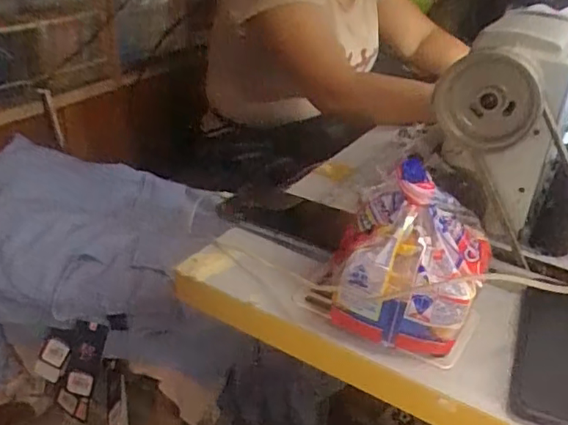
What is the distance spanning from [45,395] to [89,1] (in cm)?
71.1

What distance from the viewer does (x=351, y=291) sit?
18.04 inches

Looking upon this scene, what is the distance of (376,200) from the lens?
0.48 meters

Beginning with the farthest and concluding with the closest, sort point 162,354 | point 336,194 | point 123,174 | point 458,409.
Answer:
point 123,174 → point 162,354 → point 336,194 → point 458,409

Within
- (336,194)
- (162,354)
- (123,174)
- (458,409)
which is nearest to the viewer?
(458,409)

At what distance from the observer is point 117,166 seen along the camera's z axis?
0.99 metres

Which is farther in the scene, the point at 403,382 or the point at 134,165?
the point at 134,165

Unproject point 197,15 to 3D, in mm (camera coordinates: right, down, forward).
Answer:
(-177, -404, 1171)

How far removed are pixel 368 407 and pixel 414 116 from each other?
24.64 inches

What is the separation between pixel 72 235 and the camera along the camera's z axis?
2.885ft

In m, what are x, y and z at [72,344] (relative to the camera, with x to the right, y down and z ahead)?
(-0.305, 0.191, 0.824)

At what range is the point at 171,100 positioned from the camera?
107.3 centimetres

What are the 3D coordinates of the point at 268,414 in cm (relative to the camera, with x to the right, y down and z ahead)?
(-2.7, 35.2, 99.5)

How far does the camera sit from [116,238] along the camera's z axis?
88.3 cm

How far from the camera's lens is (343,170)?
73.0cm

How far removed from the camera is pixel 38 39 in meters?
0.92

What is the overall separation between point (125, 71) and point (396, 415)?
845 mm

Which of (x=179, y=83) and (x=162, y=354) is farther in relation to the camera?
(x=179, y=83)

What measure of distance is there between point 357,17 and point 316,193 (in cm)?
44.0

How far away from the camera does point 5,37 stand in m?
0.92

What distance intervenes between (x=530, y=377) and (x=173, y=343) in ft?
1.51

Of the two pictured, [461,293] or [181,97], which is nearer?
[461,293]

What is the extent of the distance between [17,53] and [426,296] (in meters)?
0.80
